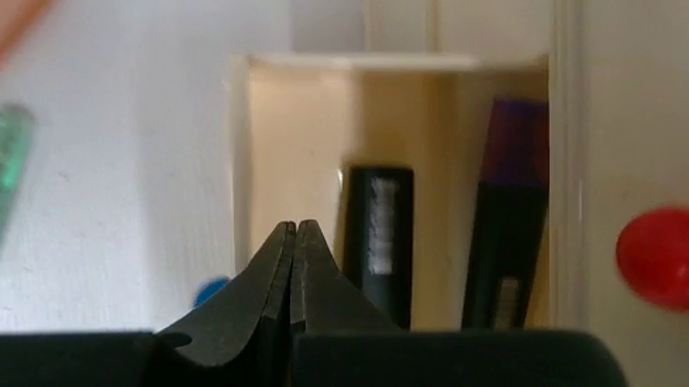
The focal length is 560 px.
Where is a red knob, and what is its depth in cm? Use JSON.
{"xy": [677, 256], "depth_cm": 9.5}
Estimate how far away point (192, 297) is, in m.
0.28
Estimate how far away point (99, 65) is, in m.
0.26
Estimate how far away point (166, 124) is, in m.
0.27
